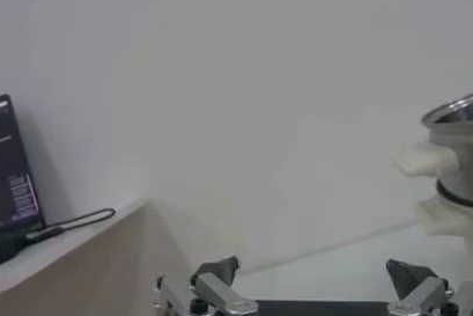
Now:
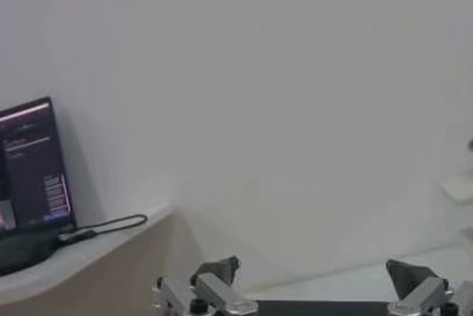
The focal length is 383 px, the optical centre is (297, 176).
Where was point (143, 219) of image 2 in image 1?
[112, 212]
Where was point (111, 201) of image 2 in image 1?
[80, 198]
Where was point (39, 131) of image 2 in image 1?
[0, 130]
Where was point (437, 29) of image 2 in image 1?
[397, 8]
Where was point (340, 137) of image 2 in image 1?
[307, 120]
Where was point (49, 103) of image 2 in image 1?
[7, 101]
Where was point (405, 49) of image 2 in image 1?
[366, 29]
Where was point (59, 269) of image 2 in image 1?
[23, 266]
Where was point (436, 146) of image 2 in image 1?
[401, 124]
